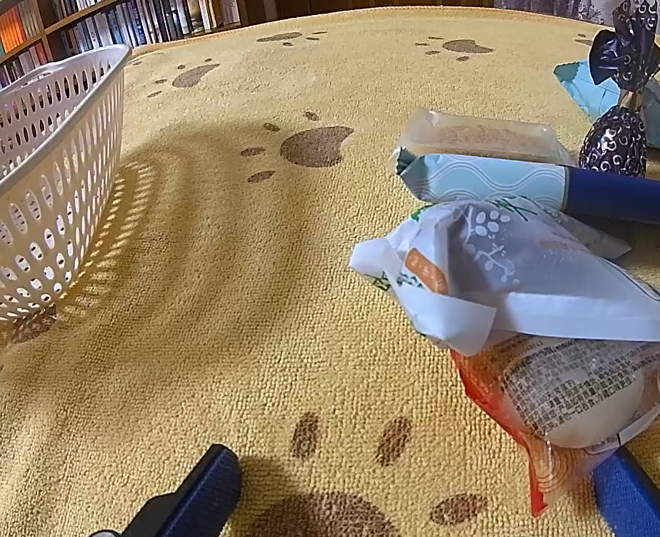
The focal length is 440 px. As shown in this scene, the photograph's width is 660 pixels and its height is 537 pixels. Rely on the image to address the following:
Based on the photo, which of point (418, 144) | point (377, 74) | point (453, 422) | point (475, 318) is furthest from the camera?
point (377, 74)

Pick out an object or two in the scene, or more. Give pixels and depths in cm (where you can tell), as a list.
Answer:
- yellow paw-print cloth (218, 302): 15.7 cm
- perforated white plastic basket (1, 209)
- foil-twisted sweet (618, 138): 15.2 cm
- snacks (533, 288): 9.4 cm

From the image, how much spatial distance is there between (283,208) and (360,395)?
0.318 feet

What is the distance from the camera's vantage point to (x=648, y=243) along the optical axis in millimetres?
146

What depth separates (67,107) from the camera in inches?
8.66

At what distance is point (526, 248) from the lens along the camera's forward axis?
3.82 inches

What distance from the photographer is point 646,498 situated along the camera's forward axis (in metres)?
0.064

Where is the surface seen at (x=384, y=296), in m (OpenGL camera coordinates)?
(0.018, -0.009, -0.147)

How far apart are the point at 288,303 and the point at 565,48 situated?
0.350m

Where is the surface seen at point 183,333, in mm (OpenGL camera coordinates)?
(-53, -21, -149)

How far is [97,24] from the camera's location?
1.325 meters

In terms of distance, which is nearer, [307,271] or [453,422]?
[453,422]

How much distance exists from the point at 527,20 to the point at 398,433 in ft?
1.500

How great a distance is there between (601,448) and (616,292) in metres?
0.039

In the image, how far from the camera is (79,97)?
219 mm

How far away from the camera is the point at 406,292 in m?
0.096

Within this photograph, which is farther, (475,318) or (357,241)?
(357,241)

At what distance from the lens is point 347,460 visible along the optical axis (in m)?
0.109
